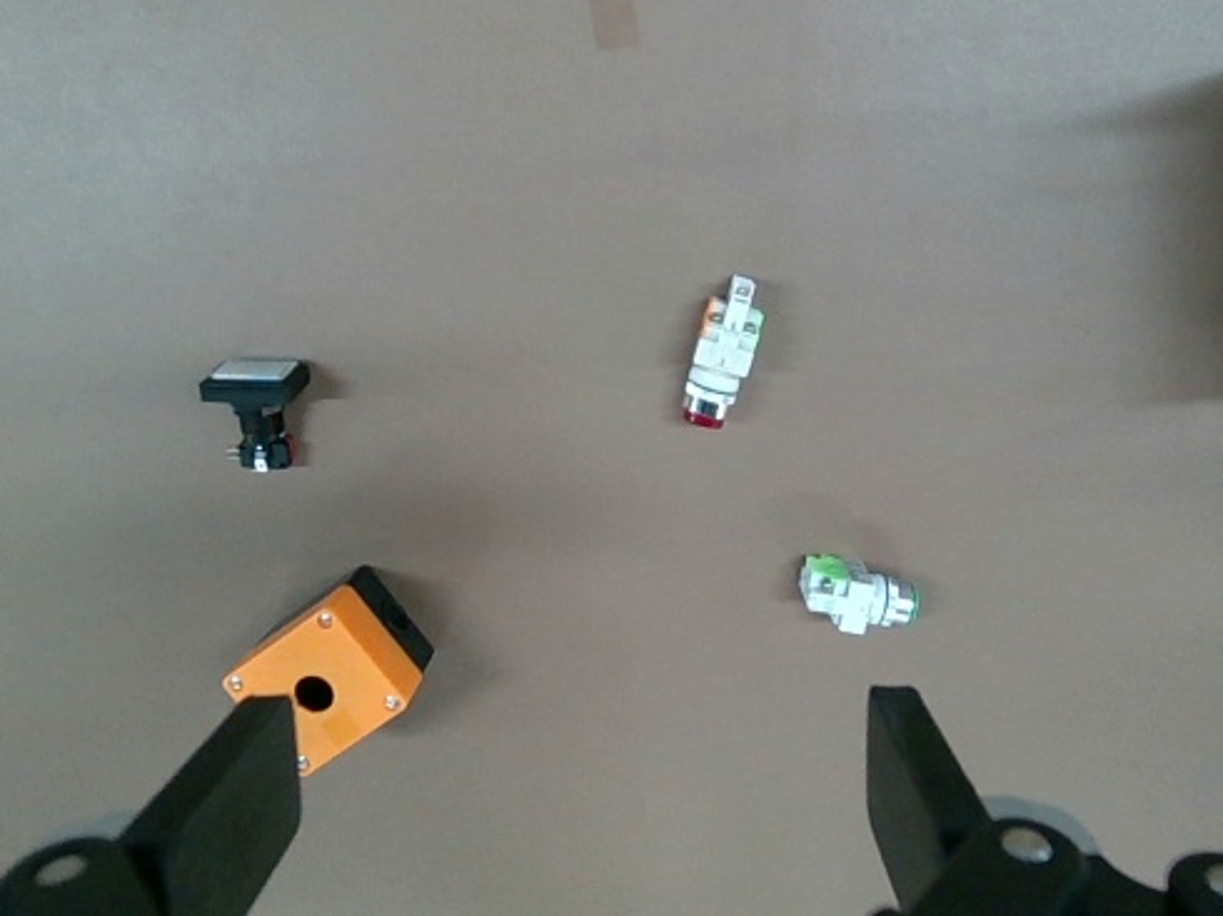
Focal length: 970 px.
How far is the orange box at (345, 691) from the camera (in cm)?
52.7
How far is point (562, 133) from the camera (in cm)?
52.9
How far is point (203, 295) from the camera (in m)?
0.551
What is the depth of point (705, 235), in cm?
53.7
